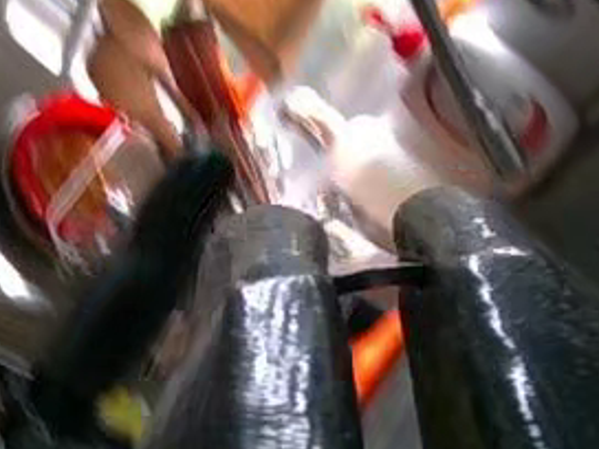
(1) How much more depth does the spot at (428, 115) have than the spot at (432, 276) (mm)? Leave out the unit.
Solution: 615
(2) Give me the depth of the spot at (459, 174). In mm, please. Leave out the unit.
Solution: 787
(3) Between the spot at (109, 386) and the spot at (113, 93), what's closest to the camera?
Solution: spot at (109, 386)
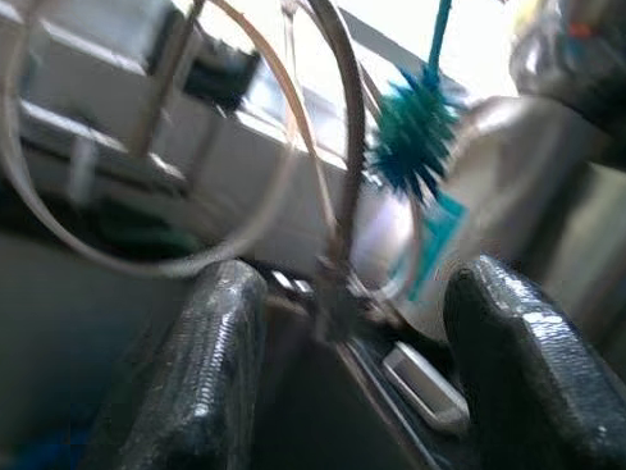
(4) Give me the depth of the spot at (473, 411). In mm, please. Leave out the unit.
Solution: 85
